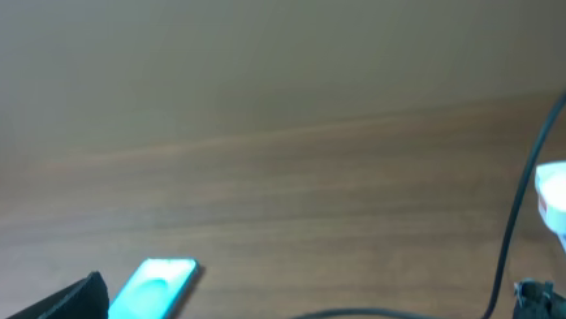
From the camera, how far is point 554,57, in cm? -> 54.2 cm
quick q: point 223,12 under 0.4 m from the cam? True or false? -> false
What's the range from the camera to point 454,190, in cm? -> 43.8 cm
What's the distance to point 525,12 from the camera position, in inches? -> 20.5 in
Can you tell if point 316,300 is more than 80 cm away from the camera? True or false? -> false
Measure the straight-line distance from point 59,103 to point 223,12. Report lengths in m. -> 0.352 m
